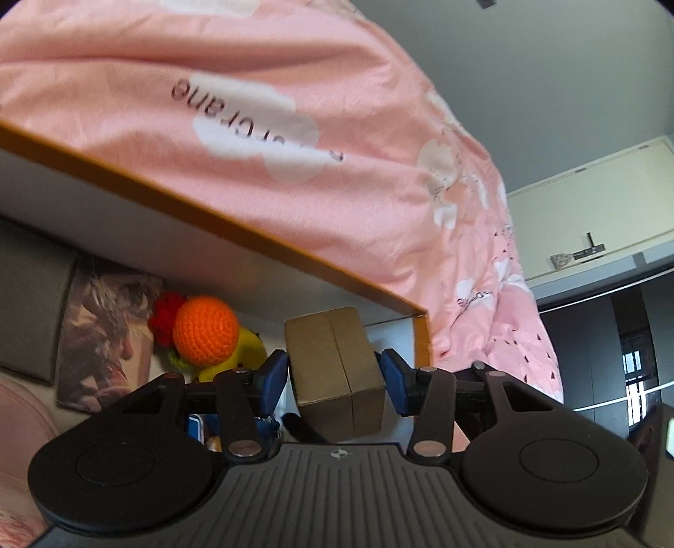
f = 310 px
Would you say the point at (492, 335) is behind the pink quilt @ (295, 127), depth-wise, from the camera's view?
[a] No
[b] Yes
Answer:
b
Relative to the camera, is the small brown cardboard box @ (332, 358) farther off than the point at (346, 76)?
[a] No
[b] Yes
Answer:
a
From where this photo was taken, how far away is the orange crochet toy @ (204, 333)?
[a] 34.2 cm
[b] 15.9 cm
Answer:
b
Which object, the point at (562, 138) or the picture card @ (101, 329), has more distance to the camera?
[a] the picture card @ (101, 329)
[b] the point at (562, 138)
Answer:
b
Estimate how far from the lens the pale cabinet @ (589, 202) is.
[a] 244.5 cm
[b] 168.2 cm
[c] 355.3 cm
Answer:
b
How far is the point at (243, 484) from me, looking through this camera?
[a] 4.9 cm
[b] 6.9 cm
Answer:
a
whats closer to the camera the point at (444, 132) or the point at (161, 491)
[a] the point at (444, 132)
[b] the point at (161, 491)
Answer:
b
